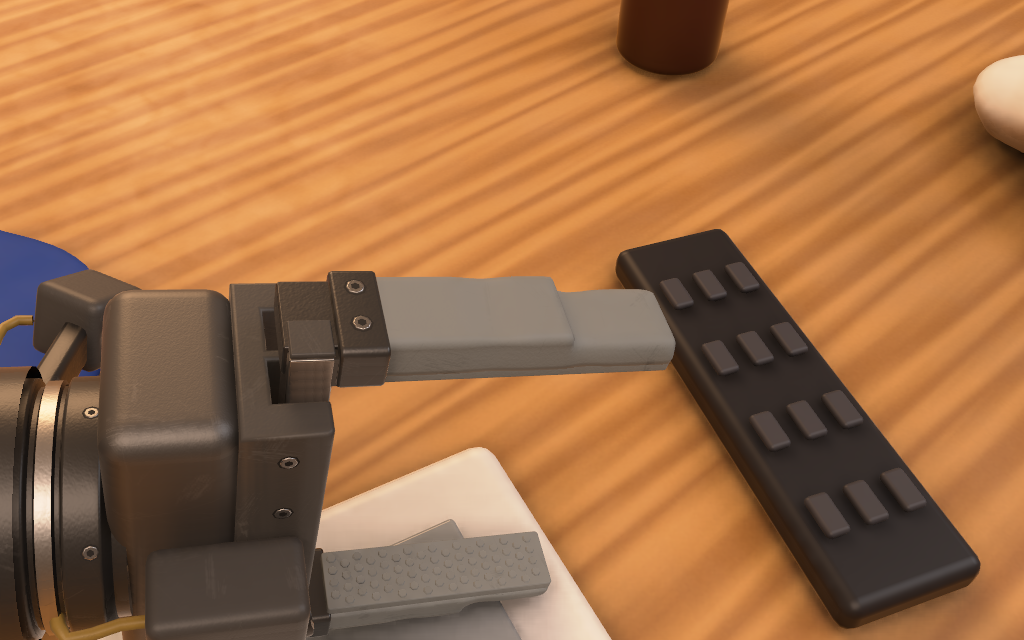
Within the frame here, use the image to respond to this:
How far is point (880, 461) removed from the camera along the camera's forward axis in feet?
1.216

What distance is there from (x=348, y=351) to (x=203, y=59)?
45.5 cm

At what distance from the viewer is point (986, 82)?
1.735 feet

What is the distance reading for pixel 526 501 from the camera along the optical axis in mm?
375

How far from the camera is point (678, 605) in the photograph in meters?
0.346

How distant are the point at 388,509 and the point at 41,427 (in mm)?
155

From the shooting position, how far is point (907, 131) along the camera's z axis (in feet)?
1.827

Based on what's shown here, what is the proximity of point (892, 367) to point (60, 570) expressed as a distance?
35.2 centimetres

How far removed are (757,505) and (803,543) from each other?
1.23 inches

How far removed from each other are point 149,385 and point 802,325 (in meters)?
0.326

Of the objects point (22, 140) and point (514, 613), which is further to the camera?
point (22, 140)

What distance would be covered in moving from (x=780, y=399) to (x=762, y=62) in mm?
297

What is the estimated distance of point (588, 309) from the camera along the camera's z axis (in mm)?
232

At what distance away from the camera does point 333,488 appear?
1.235 feet

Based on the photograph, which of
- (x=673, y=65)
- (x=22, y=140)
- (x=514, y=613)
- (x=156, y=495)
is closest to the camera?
(x=156, y=495)

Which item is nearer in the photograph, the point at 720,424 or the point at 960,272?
the point at 720,424

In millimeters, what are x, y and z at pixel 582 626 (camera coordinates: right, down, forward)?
(24, 104, 320)

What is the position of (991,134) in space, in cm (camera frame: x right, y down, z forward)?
(27.7, -10.7, 54.3)

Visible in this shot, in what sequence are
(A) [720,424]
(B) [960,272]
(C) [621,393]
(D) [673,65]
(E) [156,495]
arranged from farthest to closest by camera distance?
1. (D) [673,65]
2. (B) [960,272]
3. (C) [621,393]
4. (A) [720,424]
5. (E) [156,495]

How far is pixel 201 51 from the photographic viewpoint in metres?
0.596

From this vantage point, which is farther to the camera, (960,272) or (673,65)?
(673,65)

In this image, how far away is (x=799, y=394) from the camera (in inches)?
15.47

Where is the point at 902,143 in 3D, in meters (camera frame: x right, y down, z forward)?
(0.227, -0.103, 0.548)
